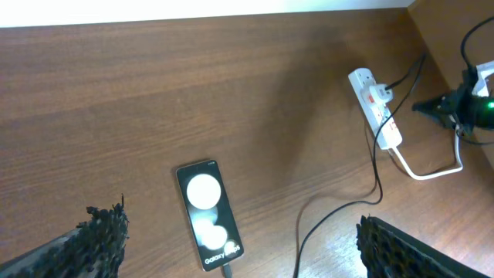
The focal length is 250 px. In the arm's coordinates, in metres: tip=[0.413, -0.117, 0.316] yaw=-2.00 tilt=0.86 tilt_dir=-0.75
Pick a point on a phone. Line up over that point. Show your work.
Phone: at (214, 231)
Where the gripper would land: (171, 229)
Error right in the picture ≈ 0.067 m
Error up in the picture ≈ -0.001 m
Picture right, in the arm's axes = (cos(yaw), sin(yaw)) = (cos(-2.00), sin(-2.00)) = (-0.416, -0.909)
Picture up, in the arm's axes = (-sin(yaw), cos(yaw)) = (0.909, -0.416)
Move = error right · picture right + error up · picture up = 0.067 · (-0.416, -0.909) + (-0.001) · (0.909, -0.416) = (-0.029, -0.060) m
Target = tip + move = (0.413, -0.117) + (-0.029, -0.060) = (0.384, -0.177) m
Distance to move = √((-0.029)² + (-0.060)²) = 0.067 m
Already lined up (within 0.02 m)? 0.067 ≥ 0.02, so no
